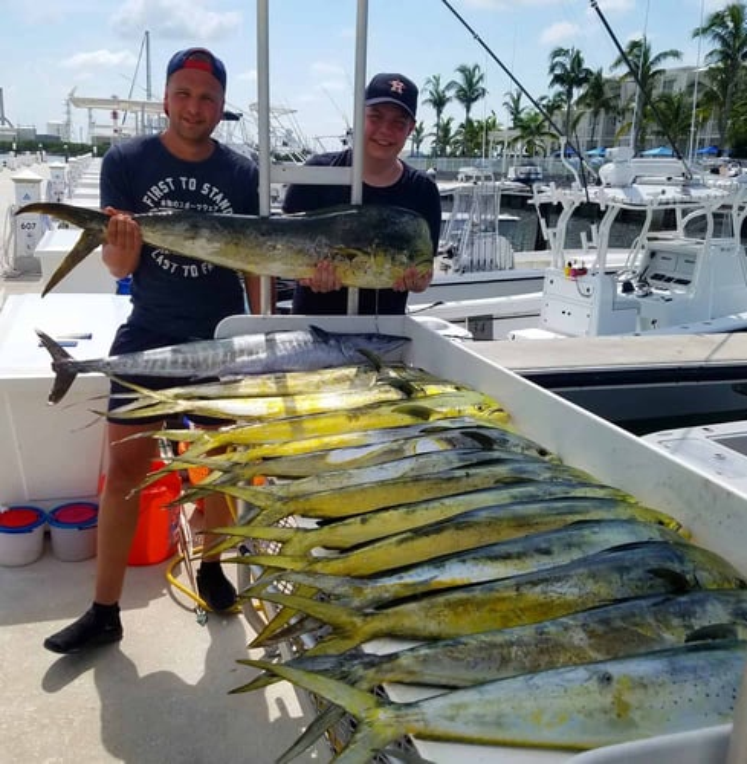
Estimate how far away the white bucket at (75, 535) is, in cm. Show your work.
Opposite edges: (72, 501), (72, 562)
Actual size ≈ 30.5 cm
Size in the image = 562 − 501 = 61 px
Focal length ≈ 730 px
Depth = focal length × actual size / size in the image = 730 × 30.5 / 61 = 365.0 cm
